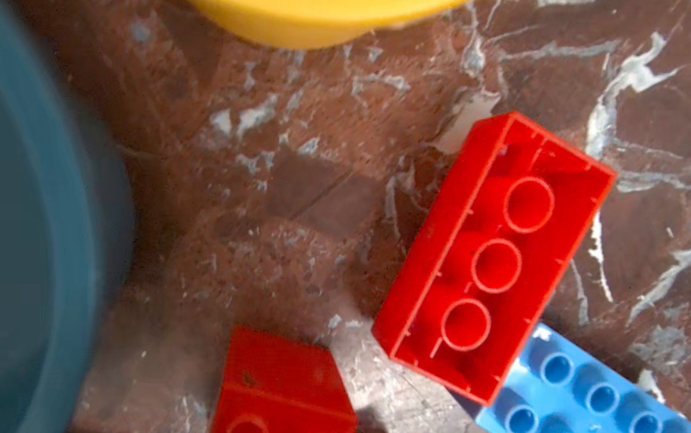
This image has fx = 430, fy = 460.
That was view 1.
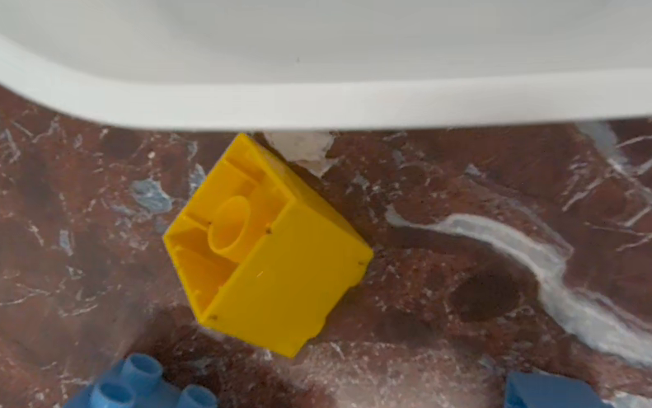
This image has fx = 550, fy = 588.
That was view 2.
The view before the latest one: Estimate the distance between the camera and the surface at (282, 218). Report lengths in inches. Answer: 5.0in
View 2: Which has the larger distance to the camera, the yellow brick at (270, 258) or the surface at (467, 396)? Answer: the surface at (467, 396)
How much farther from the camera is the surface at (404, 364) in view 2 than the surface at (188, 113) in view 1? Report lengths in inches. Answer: 1.0in
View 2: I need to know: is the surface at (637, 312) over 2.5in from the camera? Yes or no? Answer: yes
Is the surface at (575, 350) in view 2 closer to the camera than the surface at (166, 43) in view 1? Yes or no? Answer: no
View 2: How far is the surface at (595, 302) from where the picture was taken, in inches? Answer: 5.4in
